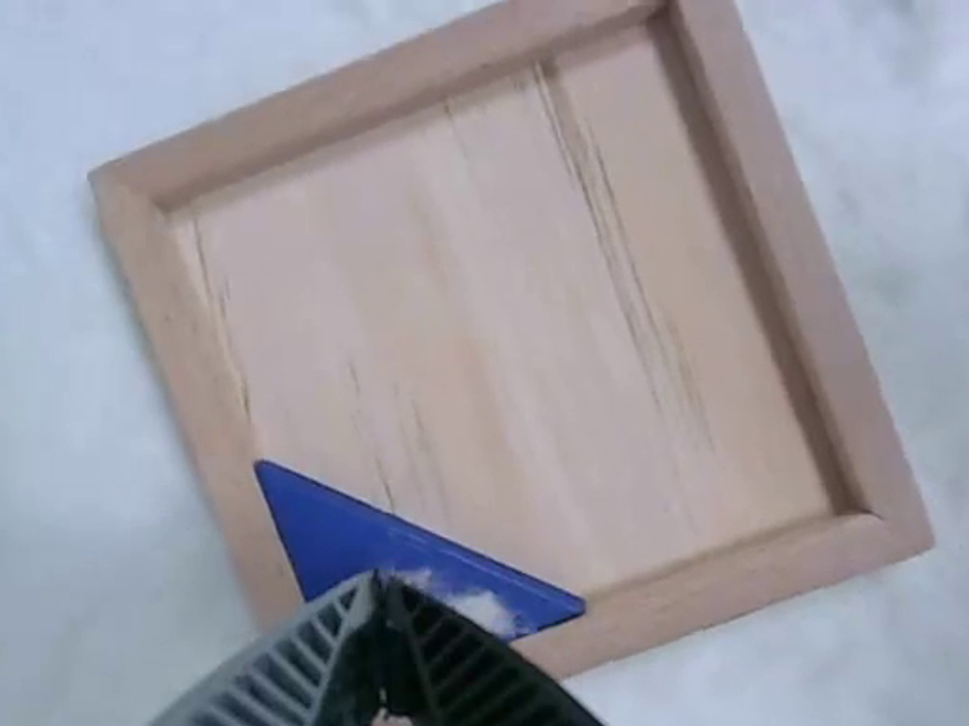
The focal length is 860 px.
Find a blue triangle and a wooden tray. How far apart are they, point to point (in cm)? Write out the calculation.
Blue triangle: pixel (338, 538), depth ≈ 14.7 cm
Wooden tray: pixel (496, 278), depth ≈ 15.0 cm
Gap across the image ≈ 5.3 cm
Depth gap = 15.0 - 14.7 = 0.3 cm
Distance = sqrt(gap across the image^2 + depth gap^2) = sqrt(5.3^2 + 0.3^2) = 5.3 cm
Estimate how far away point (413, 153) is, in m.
0.149
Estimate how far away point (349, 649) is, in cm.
11.3
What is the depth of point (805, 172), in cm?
14.7
